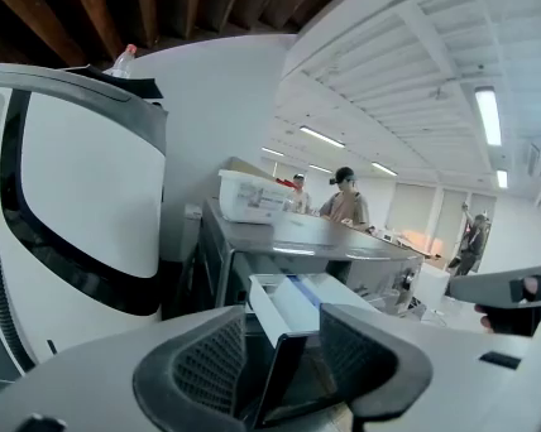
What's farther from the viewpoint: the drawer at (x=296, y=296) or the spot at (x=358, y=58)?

spot at (x=358, y=58)

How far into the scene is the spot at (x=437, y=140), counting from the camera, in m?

2.636

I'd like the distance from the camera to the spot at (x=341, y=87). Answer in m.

2.302

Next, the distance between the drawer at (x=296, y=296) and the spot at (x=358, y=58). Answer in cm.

248.0

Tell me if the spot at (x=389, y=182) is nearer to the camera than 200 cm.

no

